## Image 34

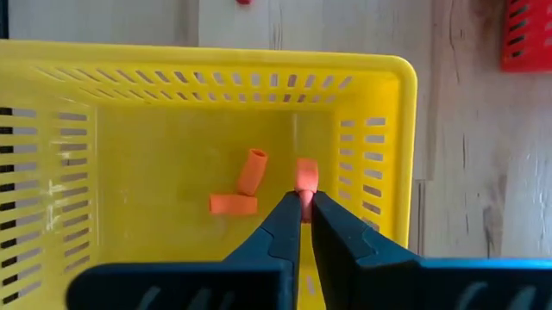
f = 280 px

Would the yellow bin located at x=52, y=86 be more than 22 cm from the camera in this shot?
No.

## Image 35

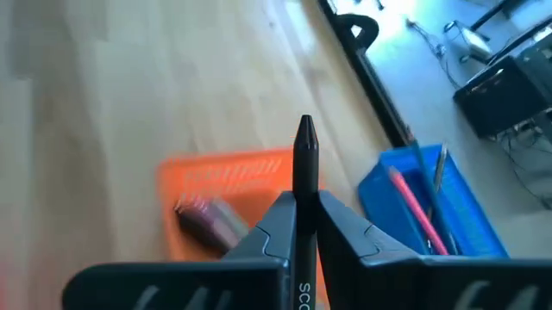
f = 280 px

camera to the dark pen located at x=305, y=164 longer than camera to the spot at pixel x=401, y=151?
No.

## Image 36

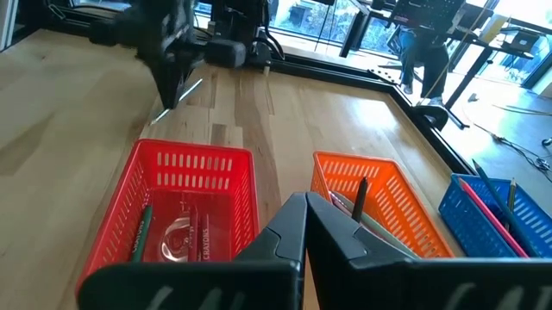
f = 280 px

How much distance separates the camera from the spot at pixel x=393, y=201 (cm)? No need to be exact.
Approximately 33 cm.

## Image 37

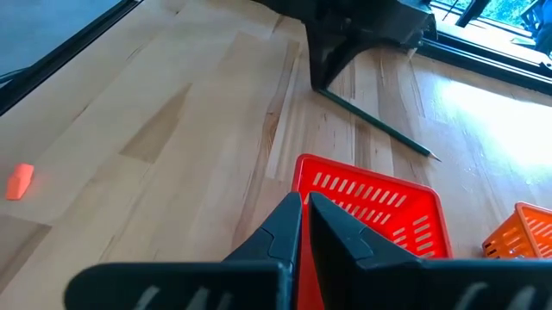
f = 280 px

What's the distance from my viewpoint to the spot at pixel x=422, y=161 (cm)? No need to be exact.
Approximately 31 cm.

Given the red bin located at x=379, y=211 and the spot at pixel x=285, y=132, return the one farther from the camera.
The spot at pixel x=285, y=132.

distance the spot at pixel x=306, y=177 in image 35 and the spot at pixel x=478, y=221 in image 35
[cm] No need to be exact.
Approximately 28 cm.

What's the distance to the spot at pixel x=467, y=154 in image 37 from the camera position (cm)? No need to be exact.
Approximately 34 cm.

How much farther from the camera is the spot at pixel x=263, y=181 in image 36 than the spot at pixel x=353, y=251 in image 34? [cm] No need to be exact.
28 cm.

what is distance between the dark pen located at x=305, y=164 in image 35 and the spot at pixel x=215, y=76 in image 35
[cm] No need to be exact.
Approximately 22 cm.

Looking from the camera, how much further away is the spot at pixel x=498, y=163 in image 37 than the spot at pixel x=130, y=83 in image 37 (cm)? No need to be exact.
Approximately 6 cm.

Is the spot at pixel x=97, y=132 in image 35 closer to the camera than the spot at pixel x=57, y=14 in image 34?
No.

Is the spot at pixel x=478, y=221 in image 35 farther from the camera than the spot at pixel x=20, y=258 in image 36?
Yes.

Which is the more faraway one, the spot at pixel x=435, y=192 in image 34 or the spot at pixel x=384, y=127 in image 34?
The spot at pixel x=435, y=192 in image 34.

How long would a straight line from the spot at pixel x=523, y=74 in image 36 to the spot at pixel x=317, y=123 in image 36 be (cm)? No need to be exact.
Approximately 479 cm.

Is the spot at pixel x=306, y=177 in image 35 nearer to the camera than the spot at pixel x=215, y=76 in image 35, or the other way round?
The spot at pixel x=306, y=177 in image 35.

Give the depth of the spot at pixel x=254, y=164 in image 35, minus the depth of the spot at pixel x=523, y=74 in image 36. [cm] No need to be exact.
-360 cm.

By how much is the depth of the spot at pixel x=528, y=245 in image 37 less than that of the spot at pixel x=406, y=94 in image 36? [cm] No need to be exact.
45 cm.

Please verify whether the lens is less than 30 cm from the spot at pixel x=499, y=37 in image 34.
Yes.

